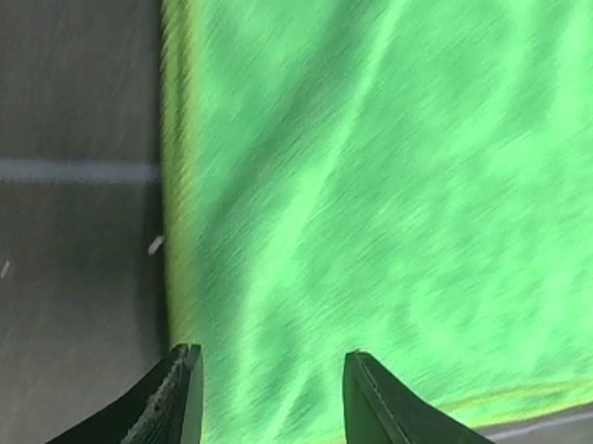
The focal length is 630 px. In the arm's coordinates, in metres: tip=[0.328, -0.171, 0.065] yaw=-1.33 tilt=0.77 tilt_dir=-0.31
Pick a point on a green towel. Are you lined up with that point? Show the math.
Green towel: pixel (464, 123)
Where the gripper would land if it went straight down: (206, 315)
Offset right in the picture ≈ 0.091 m
Offset up in the picture ≈ 0.057 m
Picture right, in the arm's axes = (cos(yaw), sin(yaw)) = (cos(-1.33), sin(-1.33)) = (0.238, -0.971)
Picture up, in the arm's axes = (-sin(yaw), cos(yaw)) = (0.971, 0.238)
Move = offset right × picture right + offset up × picture up = 0.091 × (0.238, -0.971) + 0.057 × (0.971, 0.238) = (0.077, -0.075) m
New position = tip + move = (0.328, -0.171) + (0.077, -0.075) = (0.405, -0.246) m
Distance to move = √(0.077² + (-0.075)²) = 0.107 m
Lined up (within 0.02 m)? 0.107 ≥ 0.02, so no
